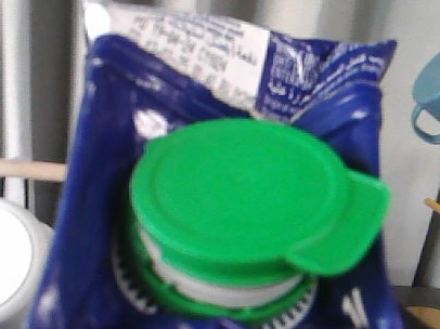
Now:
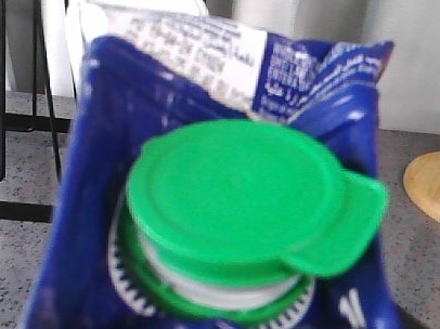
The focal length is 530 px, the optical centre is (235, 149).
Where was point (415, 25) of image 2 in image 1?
hidden
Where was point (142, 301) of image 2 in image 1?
moved
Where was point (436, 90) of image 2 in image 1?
[394, 250]
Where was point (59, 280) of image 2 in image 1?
on the gripper
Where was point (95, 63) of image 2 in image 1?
on the gripper
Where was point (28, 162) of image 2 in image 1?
out of view
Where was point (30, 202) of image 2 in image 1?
out of view
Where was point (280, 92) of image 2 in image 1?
moved
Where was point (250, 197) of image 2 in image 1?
moved
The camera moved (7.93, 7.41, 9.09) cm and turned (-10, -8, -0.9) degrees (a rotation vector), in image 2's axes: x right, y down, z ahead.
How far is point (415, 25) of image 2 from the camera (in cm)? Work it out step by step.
Match in image 1: hidden, so can't triangulate
Estimated depth ≈ 50.2 cm
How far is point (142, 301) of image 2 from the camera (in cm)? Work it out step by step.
Match in image 1: it moved, so can't triangulate
Estimated depth ≈ 7.1 cm
